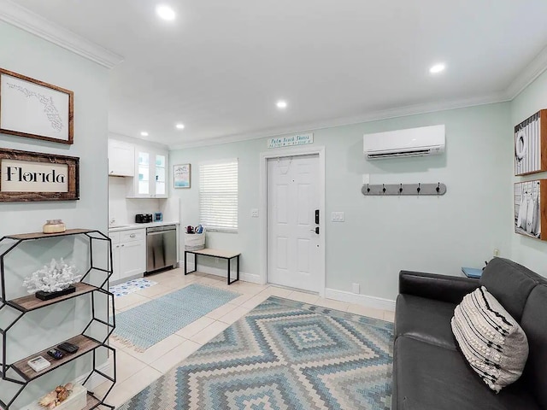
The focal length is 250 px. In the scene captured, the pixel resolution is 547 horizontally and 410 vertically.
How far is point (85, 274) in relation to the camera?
1.82 m

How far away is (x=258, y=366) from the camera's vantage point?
84.0 inches

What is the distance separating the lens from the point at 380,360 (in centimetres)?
220

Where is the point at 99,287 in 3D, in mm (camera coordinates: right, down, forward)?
(-1198, 568, 1732)

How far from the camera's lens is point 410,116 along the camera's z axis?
3.02m

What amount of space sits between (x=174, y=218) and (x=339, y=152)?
3.49 metres

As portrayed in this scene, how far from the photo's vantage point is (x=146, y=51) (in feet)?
6.30

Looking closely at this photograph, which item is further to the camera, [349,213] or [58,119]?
[349,213]

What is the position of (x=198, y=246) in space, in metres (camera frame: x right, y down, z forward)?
(-1.36, 0.75, 4.56)

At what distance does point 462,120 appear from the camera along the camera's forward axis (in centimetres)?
279

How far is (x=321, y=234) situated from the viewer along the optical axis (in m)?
3.58

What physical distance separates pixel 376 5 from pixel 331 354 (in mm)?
2658

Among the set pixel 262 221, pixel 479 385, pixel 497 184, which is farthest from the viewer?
pixel 262 221

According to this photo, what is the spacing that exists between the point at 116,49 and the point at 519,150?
3.56 metres

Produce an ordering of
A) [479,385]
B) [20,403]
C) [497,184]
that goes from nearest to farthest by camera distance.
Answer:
[479,385]
[20,403]
[497,184]

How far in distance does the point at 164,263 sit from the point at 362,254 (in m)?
3.56

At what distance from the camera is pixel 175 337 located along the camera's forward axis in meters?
2.56

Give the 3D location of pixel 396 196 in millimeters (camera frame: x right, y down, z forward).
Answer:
(1520, -101, 3117)

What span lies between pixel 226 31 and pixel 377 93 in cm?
170

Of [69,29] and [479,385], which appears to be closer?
[479,385]

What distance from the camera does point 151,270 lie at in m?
4.51

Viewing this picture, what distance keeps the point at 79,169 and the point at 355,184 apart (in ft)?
9.59

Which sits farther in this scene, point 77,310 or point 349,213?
point 349,213
